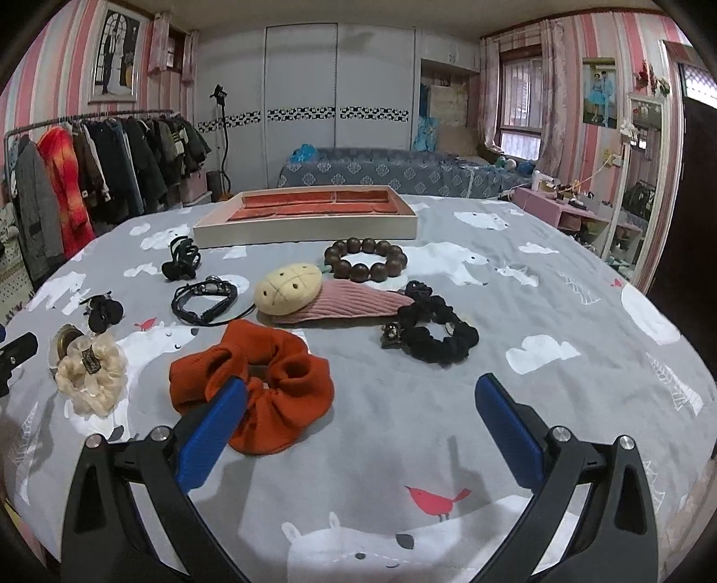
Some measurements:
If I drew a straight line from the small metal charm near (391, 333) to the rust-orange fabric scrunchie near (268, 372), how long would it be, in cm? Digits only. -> 9.5
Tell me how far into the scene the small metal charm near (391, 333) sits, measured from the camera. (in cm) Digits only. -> 20.2
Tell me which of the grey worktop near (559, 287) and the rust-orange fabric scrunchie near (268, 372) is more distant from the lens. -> grey worktop
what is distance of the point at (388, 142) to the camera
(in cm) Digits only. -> 329.2
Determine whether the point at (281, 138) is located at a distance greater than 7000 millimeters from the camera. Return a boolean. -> False
